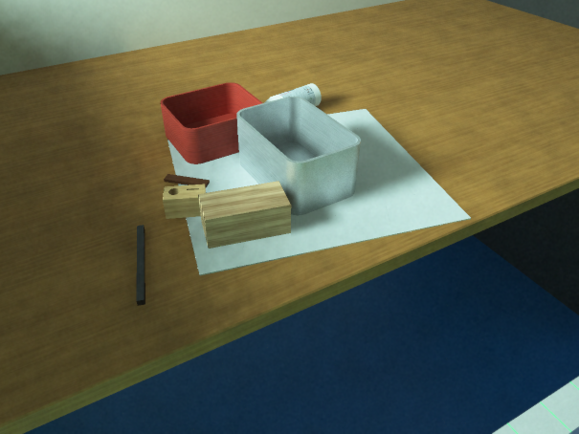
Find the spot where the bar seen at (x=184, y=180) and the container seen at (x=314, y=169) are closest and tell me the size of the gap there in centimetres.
6.6 centimeters

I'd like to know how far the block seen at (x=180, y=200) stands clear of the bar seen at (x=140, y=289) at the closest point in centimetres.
3.4 centimeters

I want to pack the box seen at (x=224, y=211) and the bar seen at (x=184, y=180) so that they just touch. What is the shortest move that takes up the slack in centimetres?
8.4 centimeters

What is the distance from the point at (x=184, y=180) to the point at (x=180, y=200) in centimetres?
9.4 centimeters

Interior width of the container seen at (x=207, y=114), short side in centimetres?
13.2 centimeters

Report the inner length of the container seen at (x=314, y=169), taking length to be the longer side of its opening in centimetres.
17.8 centimeters

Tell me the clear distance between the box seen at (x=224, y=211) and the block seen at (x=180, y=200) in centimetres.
1.3 centimeters

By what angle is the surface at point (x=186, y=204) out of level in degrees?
90 deg

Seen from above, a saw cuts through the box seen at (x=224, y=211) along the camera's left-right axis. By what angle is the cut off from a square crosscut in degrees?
73 deg

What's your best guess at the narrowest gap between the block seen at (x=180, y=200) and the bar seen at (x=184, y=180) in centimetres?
3.9 centimeters

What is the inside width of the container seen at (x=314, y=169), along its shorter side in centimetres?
11.6 centimeters

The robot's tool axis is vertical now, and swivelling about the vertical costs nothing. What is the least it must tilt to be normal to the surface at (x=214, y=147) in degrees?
90 deg

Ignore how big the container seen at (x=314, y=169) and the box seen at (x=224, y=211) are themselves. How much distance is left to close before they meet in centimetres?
0.5 centimeters

